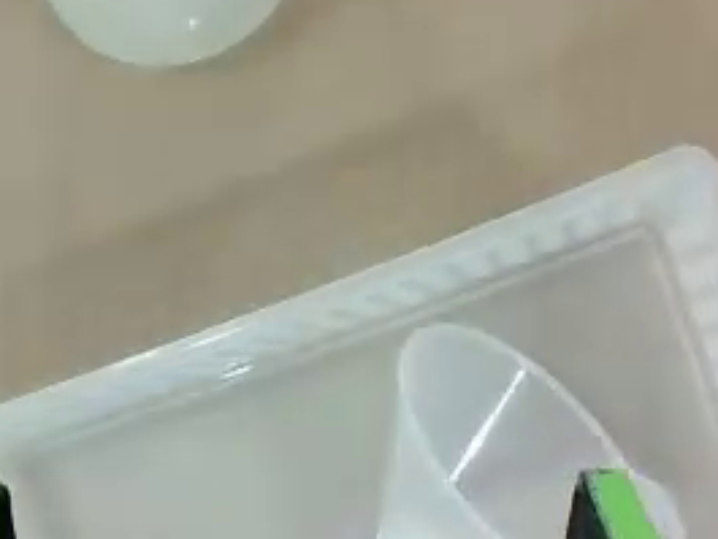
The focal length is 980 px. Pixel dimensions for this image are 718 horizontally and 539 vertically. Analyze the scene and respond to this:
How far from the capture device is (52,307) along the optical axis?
0.365 m

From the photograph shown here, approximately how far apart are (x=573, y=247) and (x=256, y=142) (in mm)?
118

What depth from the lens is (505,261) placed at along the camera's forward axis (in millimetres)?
306

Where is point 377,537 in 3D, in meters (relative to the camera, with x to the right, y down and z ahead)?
(0.008, 0.095, 0.341)

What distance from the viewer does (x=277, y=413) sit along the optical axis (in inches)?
13.71

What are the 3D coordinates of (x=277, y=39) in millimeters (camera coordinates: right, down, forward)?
(-29, -84, 349)

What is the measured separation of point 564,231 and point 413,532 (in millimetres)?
121

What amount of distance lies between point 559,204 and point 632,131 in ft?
0.277

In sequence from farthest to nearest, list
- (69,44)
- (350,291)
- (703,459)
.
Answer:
(69,44) > (703,459) > (350,291)

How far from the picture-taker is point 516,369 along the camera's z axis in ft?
1.092

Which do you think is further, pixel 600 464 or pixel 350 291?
pixel 600 464

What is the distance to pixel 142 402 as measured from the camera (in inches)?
13.80

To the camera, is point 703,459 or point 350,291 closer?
point 350,291

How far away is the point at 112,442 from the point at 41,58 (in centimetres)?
15.3

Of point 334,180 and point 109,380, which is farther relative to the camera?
point 334,180

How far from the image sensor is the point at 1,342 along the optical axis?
369 millimetres

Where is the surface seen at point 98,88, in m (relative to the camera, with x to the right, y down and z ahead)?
(-0.099, -0.069, 0.362)

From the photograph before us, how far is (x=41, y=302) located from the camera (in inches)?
14.39

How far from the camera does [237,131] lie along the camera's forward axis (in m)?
0.352

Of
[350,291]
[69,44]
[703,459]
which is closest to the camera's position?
[350,291]

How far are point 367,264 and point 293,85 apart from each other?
0.069 m

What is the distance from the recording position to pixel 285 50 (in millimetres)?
349

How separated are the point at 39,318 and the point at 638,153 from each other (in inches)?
9.05
